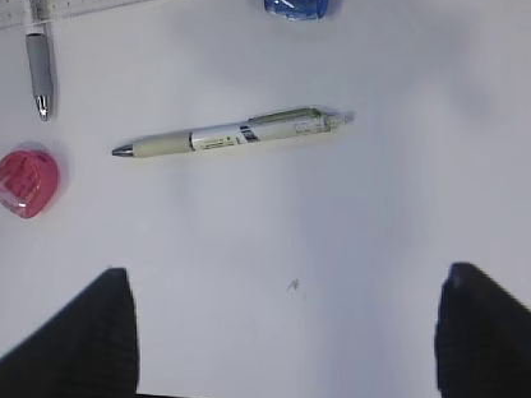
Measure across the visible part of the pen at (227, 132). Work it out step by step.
Real span: about 14.9 cm
Edges: (114, 149), (352, 114)
Span in pixels = sqrt((352 - 114)^2 + (149 - 114)^2) = 241 px
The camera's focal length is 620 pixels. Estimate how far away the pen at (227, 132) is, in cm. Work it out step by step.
Distance from the camera = focal length * real span / span in pixels = 620 * 14.9 / 241 = 38.3 cm
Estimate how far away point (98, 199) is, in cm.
40.3
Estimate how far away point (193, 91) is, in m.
0.388
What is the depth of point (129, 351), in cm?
11.3
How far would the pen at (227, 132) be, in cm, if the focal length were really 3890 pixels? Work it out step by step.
Distance from the camera = focal length * real span / span in pixels = 3890 * 14.9 / 241 = 240.5 cm
